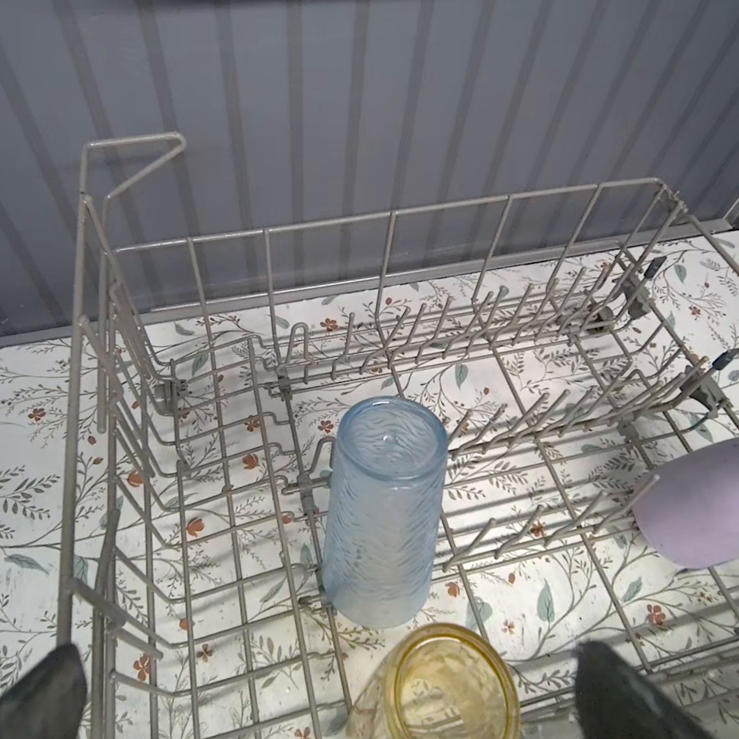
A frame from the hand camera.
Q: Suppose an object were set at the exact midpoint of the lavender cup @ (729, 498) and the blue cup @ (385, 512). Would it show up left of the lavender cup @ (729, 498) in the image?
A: Yes
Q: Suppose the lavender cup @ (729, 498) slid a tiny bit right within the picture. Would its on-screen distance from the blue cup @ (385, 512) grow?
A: Yes
